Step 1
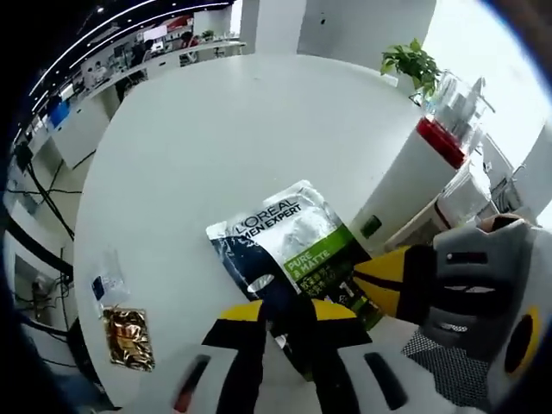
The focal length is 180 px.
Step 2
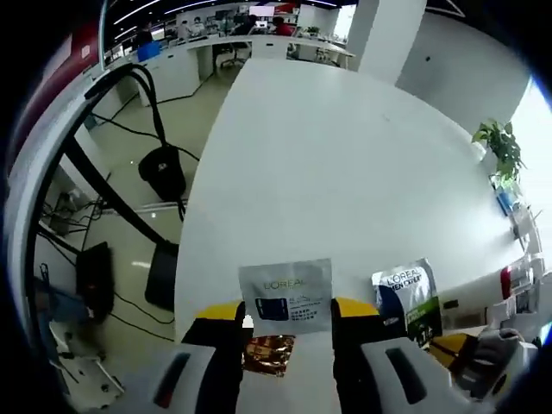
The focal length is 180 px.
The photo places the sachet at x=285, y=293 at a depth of 111 millimetres.
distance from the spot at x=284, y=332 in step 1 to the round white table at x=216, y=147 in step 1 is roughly 228 millimetres
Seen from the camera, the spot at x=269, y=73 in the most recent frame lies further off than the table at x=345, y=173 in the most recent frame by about 215 millimetres.
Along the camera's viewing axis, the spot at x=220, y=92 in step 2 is 1837 millimetres out.
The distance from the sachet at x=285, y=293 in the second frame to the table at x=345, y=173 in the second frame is 217 millimetres.
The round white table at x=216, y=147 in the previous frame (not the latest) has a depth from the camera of 220 millimetres.
